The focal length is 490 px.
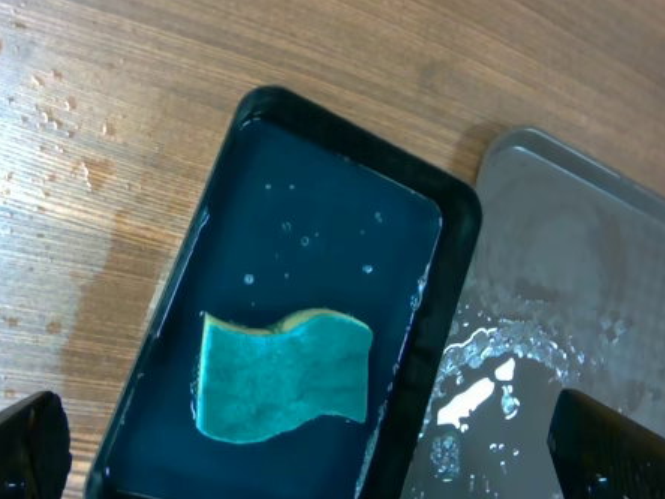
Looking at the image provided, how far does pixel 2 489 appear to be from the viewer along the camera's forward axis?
0.251 feet

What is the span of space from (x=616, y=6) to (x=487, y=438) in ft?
1.36

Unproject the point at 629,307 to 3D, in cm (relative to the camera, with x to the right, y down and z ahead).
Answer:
(26.8, 5.3, 45.0)

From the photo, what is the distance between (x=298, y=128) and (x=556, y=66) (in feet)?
0.85

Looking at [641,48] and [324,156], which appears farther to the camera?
[641,48]

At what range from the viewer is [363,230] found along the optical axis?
354mm

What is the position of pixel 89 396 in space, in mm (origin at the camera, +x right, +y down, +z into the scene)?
(-146, 88, 284)

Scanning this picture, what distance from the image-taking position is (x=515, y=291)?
0.40 m

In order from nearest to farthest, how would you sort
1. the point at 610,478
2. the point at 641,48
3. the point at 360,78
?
the point at 610,478
the point at 360,78
the point at 641,48

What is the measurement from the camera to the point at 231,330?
28.8 cm

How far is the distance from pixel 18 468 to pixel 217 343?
0.676 feet

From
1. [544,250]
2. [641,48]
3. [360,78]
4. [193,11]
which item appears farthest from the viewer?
[641,48]

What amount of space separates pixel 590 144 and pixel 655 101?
3.97 inches

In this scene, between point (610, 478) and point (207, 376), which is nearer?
point (610, 478)

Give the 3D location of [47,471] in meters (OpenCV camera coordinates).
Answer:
(-0.053, 0.041, 0.087)

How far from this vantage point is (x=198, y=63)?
320 millimetres

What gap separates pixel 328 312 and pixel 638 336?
0.32 meters

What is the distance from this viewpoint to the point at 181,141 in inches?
12.29

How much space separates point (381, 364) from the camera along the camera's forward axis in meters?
0.35

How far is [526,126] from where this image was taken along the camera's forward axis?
1.313 ft

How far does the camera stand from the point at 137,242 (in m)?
0.30

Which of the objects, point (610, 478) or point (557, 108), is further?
point (557, 108)
